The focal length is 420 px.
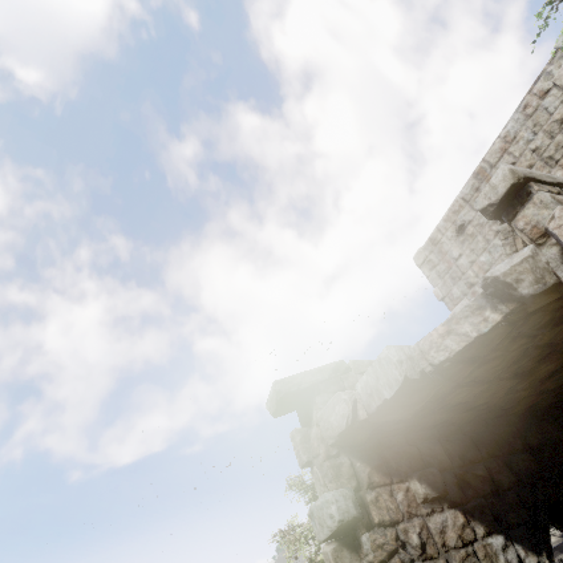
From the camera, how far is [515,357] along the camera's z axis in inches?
177

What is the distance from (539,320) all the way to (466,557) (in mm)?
2672

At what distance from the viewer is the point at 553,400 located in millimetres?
6193

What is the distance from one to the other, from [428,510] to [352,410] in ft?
4.78

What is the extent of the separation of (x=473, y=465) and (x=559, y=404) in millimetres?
2490

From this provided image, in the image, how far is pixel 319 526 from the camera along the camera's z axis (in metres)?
4.29

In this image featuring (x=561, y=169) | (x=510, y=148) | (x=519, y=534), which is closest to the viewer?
(x=519, y=534)

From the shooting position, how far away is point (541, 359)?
4.75 metres

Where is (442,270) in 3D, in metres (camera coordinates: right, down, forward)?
(4.22, -0.25, 10.77)

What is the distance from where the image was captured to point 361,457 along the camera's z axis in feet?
15.6

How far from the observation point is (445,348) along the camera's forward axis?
13.4 feet

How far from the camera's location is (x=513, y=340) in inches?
163

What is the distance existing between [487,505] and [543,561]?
78 centimetres

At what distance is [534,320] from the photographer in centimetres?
395

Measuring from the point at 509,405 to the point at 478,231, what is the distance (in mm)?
5261

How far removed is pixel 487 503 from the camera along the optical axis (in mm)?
4807

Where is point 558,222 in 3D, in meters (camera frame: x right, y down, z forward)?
(2.16, -0.45, 3.16)

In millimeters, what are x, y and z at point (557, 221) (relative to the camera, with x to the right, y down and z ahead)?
(2150, -459, 3168)

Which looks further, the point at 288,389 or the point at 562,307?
the point at 288,389

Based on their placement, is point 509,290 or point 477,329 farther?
point 477,329

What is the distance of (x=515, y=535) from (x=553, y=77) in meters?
8.50

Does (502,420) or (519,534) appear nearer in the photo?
(519,534)

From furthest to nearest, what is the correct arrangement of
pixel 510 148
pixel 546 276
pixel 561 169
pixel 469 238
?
pixel 469 238
pixel 510 148
pixel 561 169
pixel 546 276
